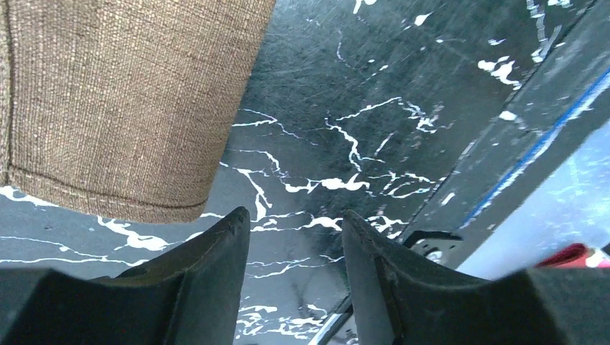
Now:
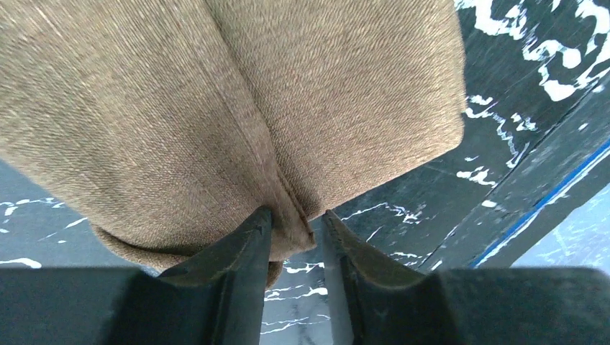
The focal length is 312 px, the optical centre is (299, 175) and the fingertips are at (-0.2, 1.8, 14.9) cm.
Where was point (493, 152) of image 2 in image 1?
[520, 35]
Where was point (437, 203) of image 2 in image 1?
[455, 106]
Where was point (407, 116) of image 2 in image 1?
out of view
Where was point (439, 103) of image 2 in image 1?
out of view
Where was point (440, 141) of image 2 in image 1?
out of view
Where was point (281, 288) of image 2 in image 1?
[279, 214]
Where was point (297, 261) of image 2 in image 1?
[297, 176]
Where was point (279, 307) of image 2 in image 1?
[276, 242]
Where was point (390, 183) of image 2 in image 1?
[405, 67]
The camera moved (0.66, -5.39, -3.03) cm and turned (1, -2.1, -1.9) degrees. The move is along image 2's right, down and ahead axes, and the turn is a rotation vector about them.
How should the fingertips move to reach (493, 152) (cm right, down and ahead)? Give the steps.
Match in image 1: (520, 35)
Lens distortion: small
Without the rotation = (520, 35) rotated by (-1, 2.1, 1.9) degrees = (540, 45)
Parallax in y = 45 - 152 = -107 px
Pixels from centre = 45 - 175 = -130 px
Depth = (focal length * move down - pixels from centre * move ahead) / parallax = (312 * (-5.39) - (-130) * (-3.03)) / (-107) = (-1681.68 - 393.9) / (-107) = -2075.58 / (-107) = 19.4 cm
Right of the camera = (x - centre x) * depth / focal length = (493 - 299) * 19.4 / 312 = 12.1 cm
Down from the camera = (y - centre y) * depth / focal length = (152 - 175) * 19.4 / 312 = -1.4 cm
From the fingertips = (right, down, depth) - fingertips = (12.1, -1.4, 19.4) - (-0.2, 1.8, 14.9) = (12.3, -3.2, 4.5) cm
Is that point where the fingertips would close? no
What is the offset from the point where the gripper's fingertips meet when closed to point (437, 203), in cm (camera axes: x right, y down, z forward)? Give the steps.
Match in image 1: (455, 106)
Lens distortion: small
Without the rotation = (455, 106) rotated by (-1, 2.1, 1.9) degrees = (471, 116)
Parallax in y = 116 - 203 = -87 px
Pixels from centre = 116 - 175 = -59 px
Depth = (focal length * move down - pixels from centre * move ahead) / parallax = (312 * (-5.39) - (-59) * (-3.03)) / (-87) = (-1681.68 - 178.77) / (-87) = -1860.45 / (-87) = 21.4 cm
Right of the camera ≈ 9.6 cm
Down from the camera ≈ 2.0 cm
From the fingertips = (right, down, depth) - fingertips = (9.6, 2.0, 21.4) - (-0.2, 1.8, 14.9) = (9.8, 0.2, 6.5) cm
Is that point where the fingertips would close? no
